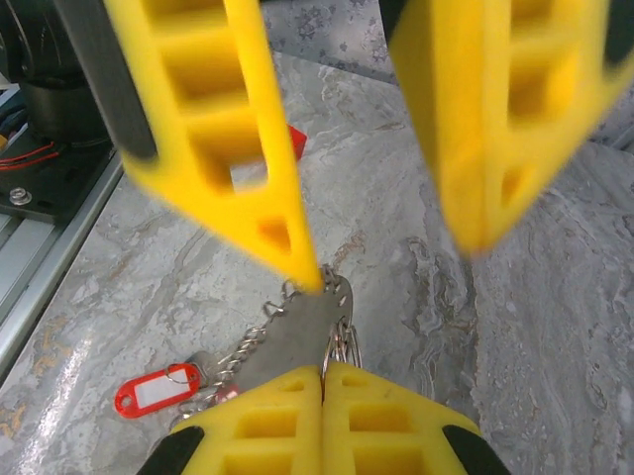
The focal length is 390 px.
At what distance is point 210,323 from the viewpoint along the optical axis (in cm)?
27.1

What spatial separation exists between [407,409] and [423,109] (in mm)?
62

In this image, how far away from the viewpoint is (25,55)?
242 mm

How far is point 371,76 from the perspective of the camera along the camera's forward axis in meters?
0.59

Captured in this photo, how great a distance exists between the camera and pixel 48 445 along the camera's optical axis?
20.5 cm

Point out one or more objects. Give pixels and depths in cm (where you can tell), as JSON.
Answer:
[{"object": "red-tagged key", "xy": [154, 389], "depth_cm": 23.3}, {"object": "grey metal plate", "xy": [298, 341]}, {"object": "small split ring", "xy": [344, 341]}]

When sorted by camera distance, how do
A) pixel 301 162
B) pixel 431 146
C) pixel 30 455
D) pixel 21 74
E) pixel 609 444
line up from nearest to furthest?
pixel 431 146 → pixel 30 455 → pixel 21 74 → pixel 609 444 → pixel 301 162

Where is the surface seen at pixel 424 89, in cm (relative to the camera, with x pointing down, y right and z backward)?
(-3.2, 2.3, -8.3)

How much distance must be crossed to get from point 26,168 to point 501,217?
1.170 feet

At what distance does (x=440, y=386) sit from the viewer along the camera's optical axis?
286 mm

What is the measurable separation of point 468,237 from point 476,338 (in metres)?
0.28

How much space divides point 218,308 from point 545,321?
0.960ft

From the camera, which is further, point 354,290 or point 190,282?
point 354,290

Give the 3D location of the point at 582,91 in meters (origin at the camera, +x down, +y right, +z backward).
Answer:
(-0.023, 0.042, -0.061)

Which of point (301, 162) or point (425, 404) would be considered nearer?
point (425, 404)

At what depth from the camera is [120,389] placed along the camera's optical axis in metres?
0.23

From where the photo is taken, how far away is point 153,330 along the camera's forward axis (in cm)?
25.8

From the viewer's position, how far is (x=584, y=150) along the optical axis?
0.60 meters
